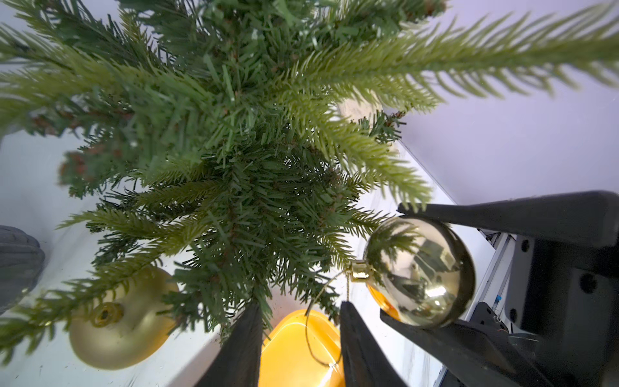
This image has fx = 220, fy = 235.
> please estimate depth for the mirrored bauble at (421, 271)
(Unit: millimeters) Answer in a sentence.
Measured from the camera, the mirrored bauble at (421, 271) is 109 millimeters away.
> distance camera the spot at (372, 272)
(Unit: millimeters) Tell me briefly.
The spot at (372, 272) is at a depth of 120 millimeters.
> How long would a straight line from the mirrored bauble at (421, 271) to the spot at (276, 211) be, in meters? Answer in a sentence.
Between the mirrored bauble at (421, 271) and the spot at (276, 211), the distance is 0.091 meters.
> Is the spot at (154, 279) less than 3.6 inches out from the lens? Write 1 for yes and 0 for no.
0
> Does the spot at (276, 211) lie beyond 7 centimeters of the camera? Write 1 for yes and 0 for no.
1
